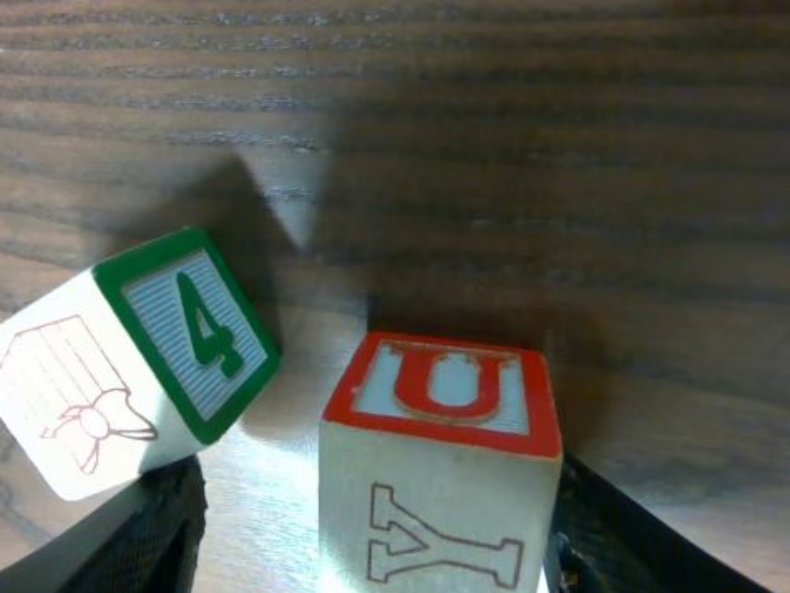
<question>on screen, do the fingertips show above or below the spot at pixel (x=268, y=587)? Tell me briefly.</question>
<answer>The fingertips appear above the spot at pixel (x=268, y=587) in the shot.</answer>
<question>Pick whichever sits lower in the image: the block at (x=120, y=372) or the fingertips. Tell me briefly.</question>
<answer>The fingertips are lower in the image.</answer>
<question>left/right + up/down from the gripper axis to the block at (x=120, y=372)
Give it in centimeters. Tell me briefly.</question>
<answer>Approximately 3.3 cm to the left and 3.1 cm up.</answer>
